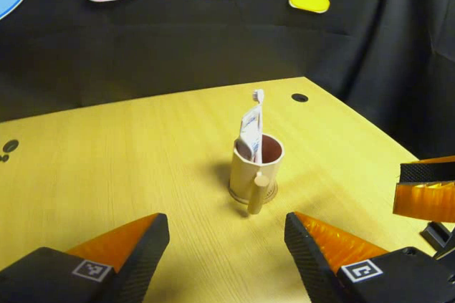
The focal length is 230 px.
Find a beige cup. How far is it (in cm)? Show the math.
Position in the image: (252, 177)
Opposite edges: (230, 168), (275, 176)
Apparent size = √((275 - 230)² + (176 - 168)²) = 46 px
True size ≈ 7.0 cm
Distance = focal length · true size / apparent size = 230 · 7.0 / 46 = 35.0 cm
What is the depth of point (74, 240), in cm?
25.4
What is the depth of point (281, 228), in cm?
32.1
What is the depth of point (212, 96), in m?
0.63
